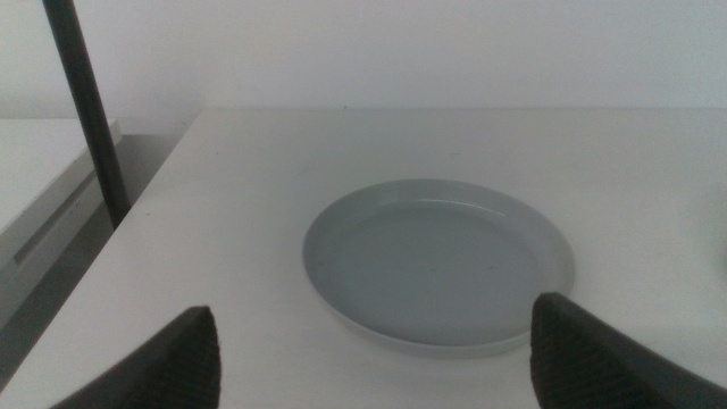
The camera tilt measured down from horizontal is 32 degrees.
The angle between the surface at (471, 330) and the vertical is 90 degrees.
